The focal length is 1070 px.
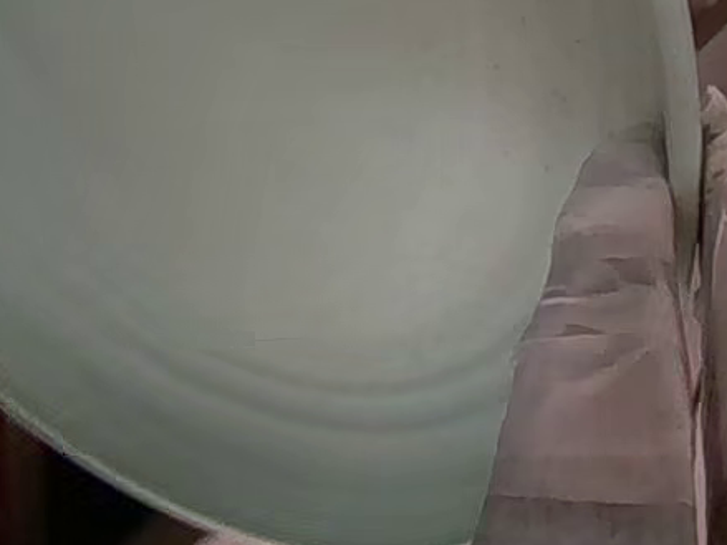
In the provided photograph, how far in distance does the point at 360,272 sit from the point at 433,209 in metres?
0.023

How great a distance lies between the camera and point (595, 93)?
144mm

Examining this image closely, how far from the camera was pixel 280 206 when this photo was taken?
20.4cm

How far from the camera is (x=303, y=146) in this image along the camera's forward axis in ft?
0.636

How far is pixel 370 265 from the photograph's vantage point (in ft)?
0.650

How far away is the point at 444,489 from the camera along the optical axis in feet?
0.601

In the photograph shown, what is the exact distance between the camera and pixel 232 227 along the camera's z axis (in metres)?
0.212

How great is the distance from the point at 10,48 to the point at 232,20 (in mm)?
49

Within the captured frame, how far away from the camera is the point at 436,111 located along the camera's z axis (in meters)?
0.172

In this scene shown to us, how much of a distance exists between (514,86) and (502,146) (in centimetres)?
1.2

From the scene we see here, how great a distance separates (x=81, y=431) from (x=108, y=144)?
0.055 metres

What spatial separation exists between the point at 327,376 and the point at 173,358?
0.033 meters

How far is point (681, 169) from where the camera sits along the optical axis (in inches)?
4.53

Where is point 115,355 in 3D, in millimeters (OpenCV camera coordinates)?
(-47, 16, 225)

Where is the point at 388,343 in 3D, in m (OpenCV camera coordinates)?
(0.005, 0.013, 0.199)

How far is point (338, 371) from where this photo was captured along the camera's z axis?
207mm

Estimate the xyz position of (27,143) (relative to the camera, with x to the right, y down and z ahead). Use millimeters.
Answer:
(-62, -25, 221)
